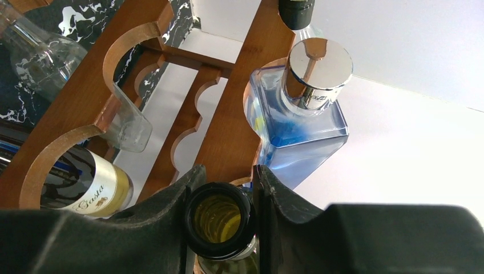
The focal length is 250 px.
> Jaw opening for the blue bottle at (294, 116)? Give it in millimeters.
67
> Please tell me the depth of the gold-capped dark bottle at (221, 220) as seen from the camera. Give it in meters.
0.116
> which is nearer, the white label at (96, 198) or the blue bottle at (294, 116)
blue bottle
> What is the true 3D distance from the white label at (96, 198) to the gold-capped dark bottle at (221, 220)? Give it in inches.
9.7
